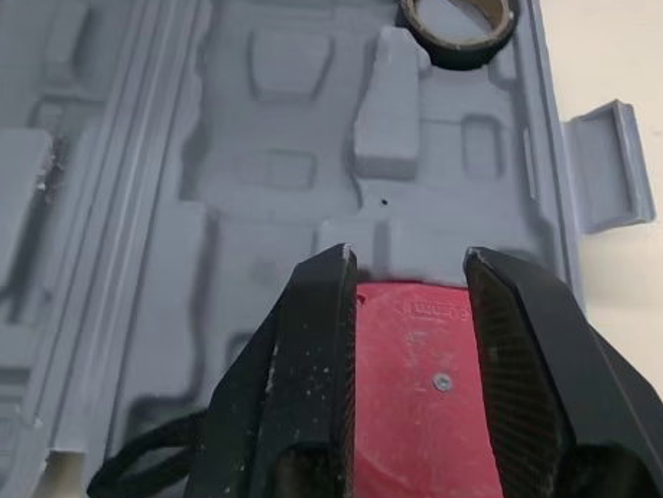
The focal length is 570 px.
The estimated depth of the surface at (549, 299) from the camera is 7 centimetres.
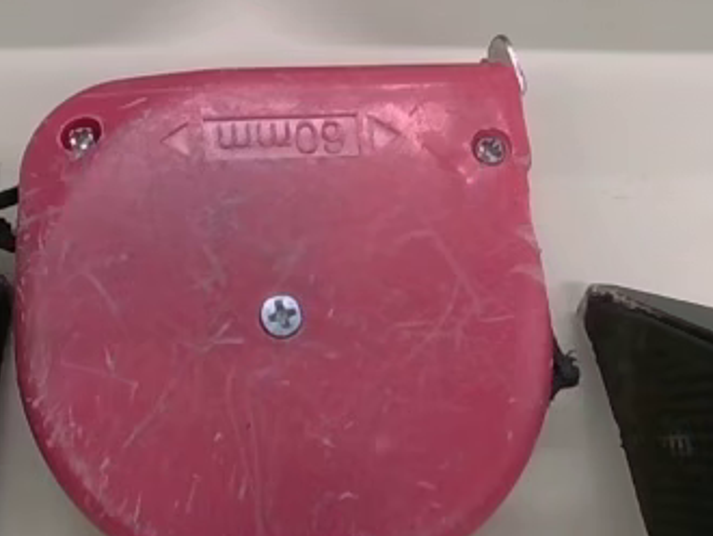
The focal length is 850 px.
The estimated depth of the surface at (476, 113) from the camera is 9 centimetres.
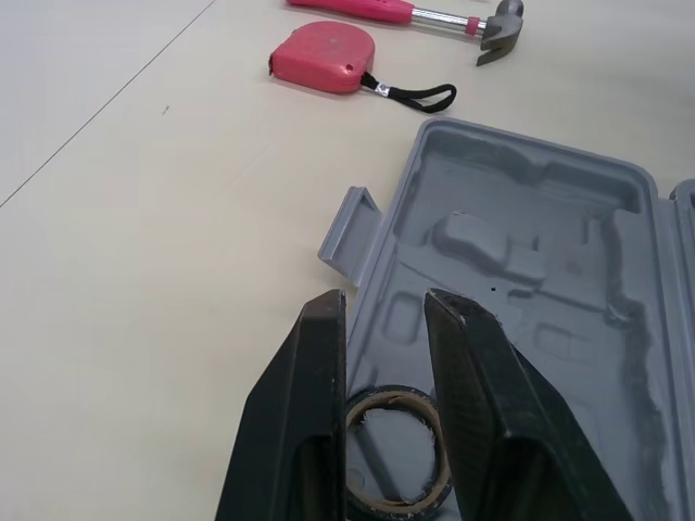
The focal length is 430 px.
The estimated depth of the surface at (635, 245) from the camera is 19 centimetres.
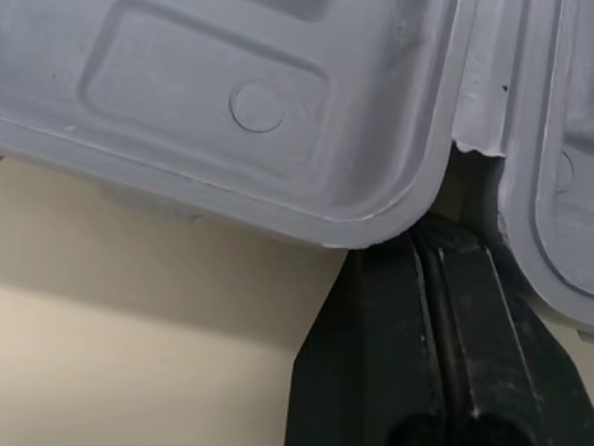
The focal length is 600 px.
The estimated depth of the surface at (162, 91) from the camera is 9 centimetres.
